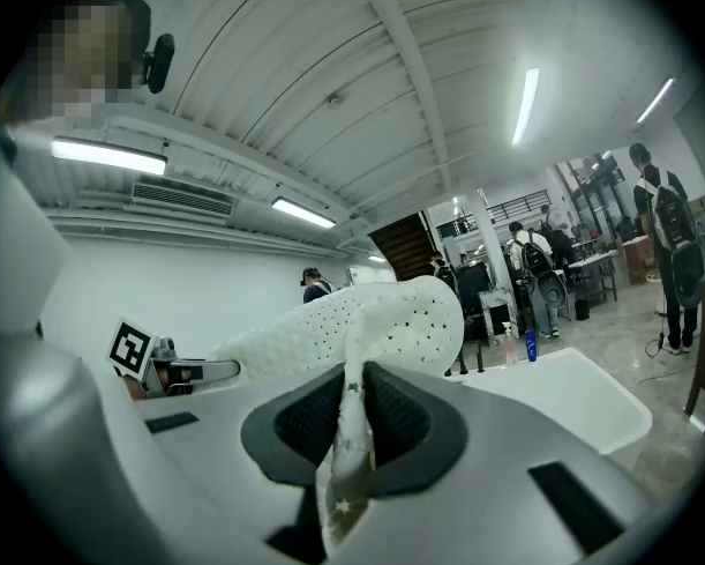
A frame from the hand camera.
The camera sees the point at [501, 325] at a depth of seven feet.
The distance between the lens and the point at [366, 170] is seven feet.
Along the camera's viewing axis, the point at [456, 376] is three feet out.
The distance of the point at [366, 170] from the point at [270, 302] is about nine feet.
